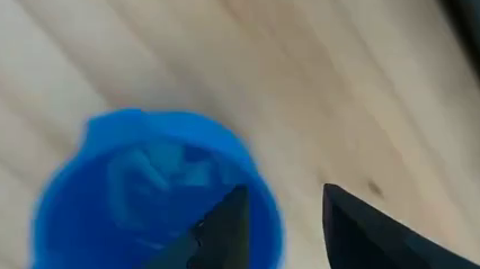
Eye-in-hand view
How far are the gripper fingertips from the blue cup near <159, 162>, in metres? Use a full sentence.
The separation between the fingertips and the blue cup near <159, 162> measures 0.071 m.

